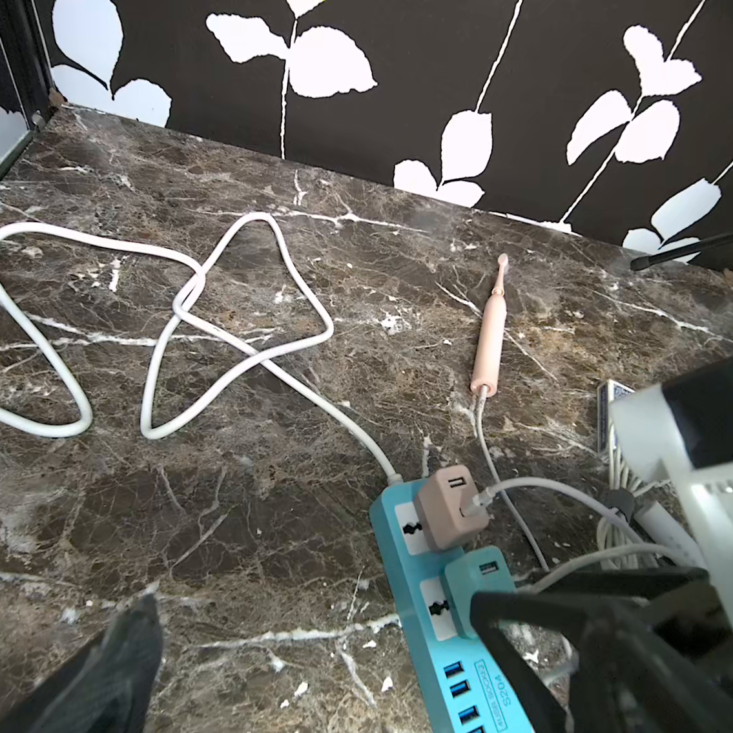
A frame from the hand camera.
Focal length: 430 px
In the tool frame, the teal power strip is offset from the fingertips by 2.3 inches right, 7.1 inches down and 3.7 inches forward.
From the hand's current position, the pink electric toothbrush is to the right.
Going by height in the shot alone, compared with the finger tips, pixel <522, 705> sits lower.
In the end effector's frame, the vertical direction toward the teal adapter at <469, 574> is down.
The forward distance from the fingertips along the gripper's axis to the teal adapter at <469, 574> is 4.5 inches.
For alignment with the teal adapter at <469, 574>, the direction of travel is right.
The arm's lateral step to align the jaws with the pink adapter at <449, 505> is 2.1 inches right.
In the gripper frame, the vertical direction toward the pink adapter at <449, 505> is down.
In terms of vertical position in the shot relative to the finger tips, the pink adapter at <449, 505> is further up.
